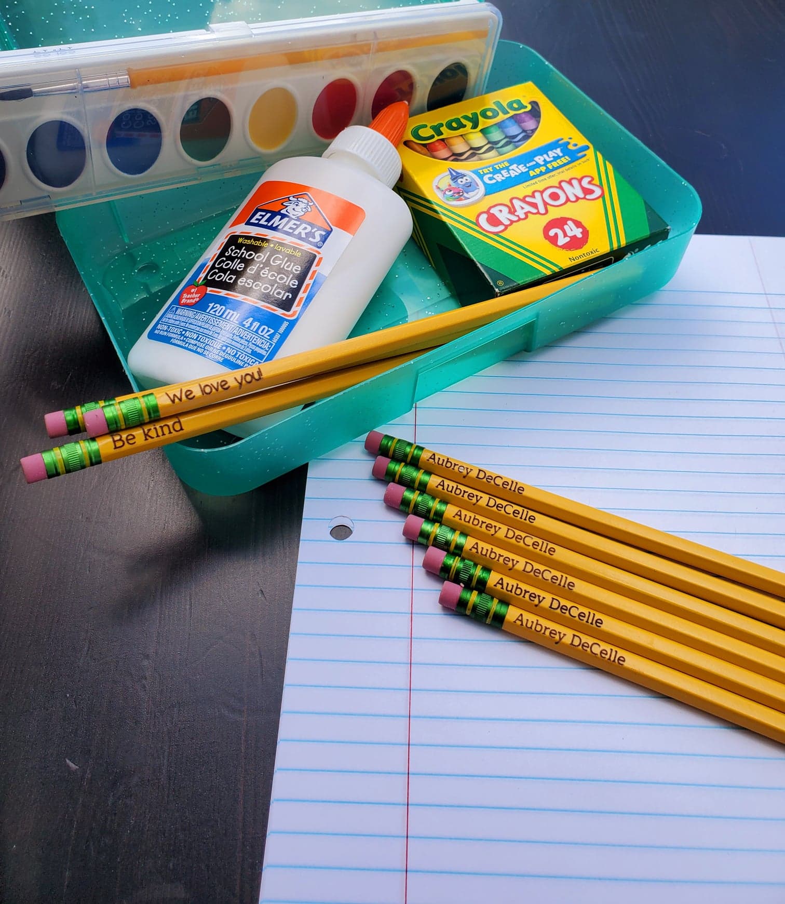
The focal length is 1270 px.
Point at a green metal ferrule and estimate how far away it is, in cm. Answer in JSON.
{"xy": [70, 457], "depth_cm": 37.9}
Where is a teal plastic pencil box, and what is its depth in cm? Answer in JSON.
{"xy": [165, 250], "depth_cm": 47.0}
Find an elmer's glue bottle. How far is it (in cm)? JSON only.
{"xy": [286, 264], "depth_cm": 42.2}
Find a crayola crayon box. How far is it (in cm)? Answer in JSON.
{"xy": [516, 195], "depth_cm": 47.1}
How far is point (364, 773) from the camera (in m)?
0.378
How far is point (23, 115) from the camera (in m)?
0.418
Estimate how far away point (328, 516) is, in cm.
41.9
